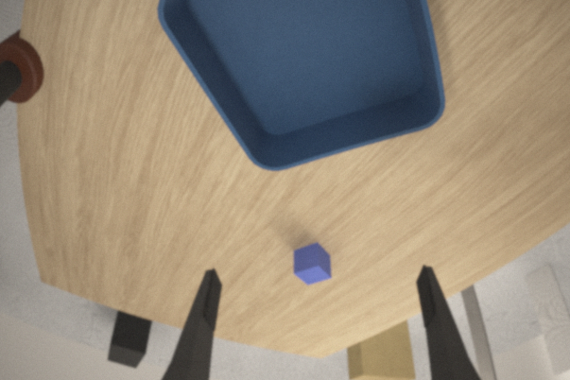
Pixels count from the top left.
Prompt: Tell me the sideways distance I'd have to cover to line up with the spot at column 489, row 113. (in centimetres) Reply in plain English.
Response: The arm's lateral step to align the jaws with the spot at column 489, row 113 is 22.3 cm right.

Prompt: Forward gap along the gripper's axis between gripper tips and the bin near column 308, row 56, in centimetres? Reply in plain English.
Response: Depth-wise, along the approach, the bin near column 308, row 56 lies in front of the fingers by 26.5 cm.

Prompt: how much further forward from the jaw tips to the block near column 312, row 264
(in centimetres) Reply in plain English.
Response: The forward offset of the block near column 312, row 264 from the gripper's fingertips along the tool axis is 23.6 cm.

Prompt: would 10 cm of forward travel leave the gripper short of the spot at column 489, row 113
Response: yes

